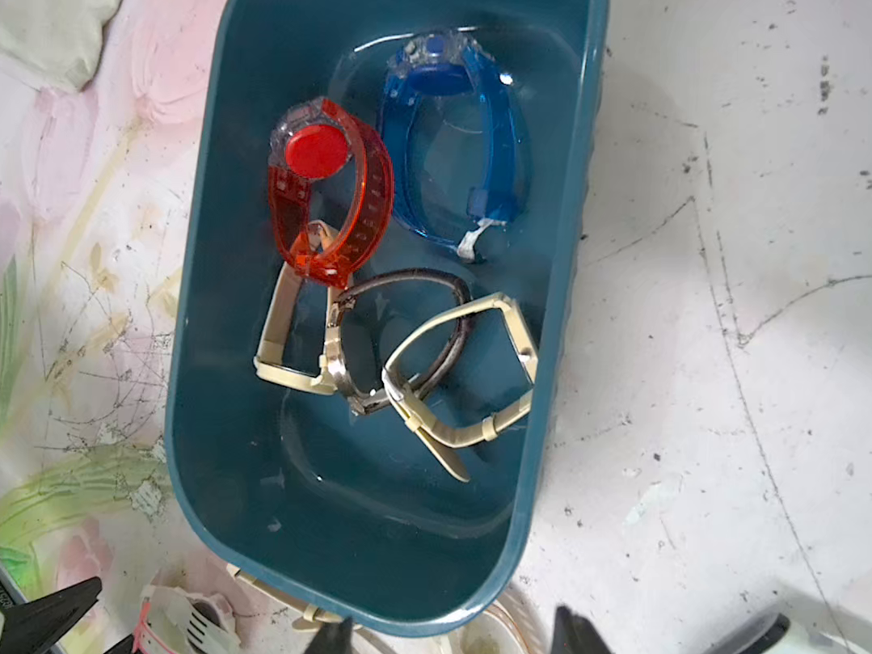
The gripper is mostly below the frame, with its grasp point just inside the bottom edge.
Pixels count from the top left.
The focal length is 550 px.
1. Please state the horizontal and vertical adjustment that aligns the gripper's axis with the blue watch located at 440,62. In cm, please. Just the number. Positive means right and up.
-0.4, 8.3
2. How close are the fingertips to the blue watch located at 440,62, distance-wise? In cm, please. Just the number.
20.1
